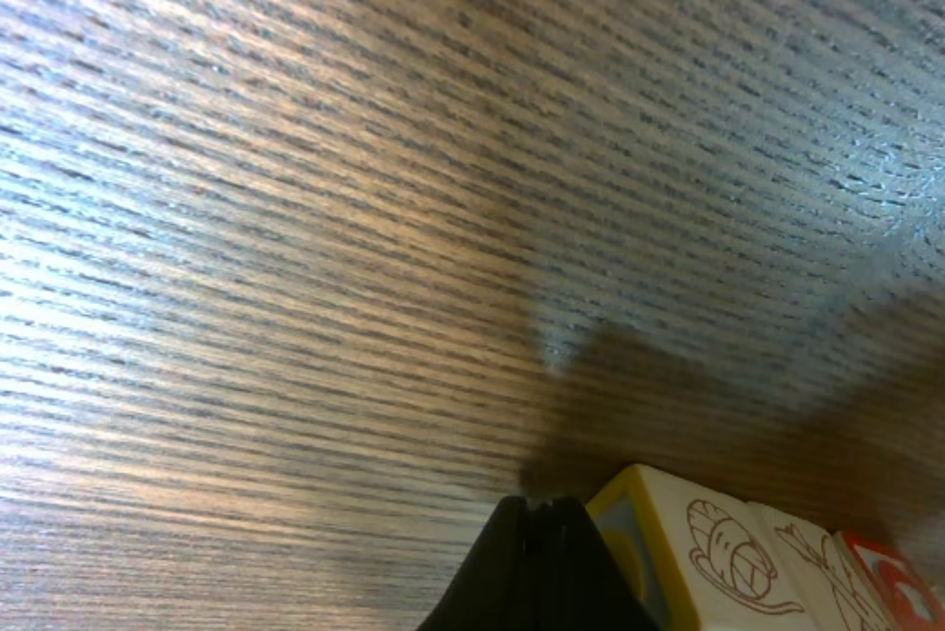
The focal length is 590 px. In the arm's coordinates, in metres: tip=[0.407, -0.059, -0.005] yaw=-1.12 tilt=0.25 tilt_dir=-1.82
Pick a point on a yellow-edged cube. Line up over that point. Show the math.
Yellow-edged cube: pixel (693, 560)
Spot straight below the gripper: (533, 483)
Offset right in the picture ~ 0.021 m
Offset up in the picture ~ 0.002 m
Picture right, in the arm's axes = (cos(yaw), sin(yaw)) = (cos(-1.12), sin(-1.12)) = (0.436, -0.900)
Picture up, in the arm's axes = (-sin(yaw), cos(yaw)) = (0.900, 0.436)
Move = offset right * picture right + offset up * picture up = 0.021 * (0.436, -0.900) + 0.002 * (0.900, 0.436) = (0.011, -0.018) m
New position = tip + move = (0.407, -0.059) + (0.011, -0.018) = (0.418, -0.077) m
Length of the move = sqrt(0.011**2 + (-0.018)**2) = 0.021 m
Lined up before moving (within 0.02 m)? 0.021 >= 0.02, so no
